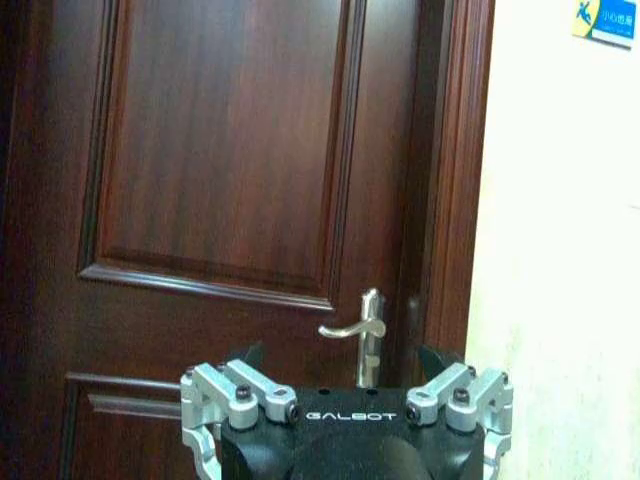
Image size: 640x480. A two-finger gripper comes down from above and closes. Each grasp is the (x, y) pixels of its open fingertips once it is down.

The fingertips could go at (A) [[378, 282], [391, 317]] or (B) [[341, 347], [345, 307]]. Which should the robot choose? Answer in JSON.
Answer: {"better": "B", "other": "misses"}

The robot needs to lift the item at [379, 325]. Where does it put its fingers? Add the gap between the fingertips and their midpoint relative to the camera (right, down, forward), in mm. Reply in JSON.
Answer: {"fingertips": [[349, 340], [350, 312]], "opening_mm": 38, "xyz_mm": [49, 113, 590]}

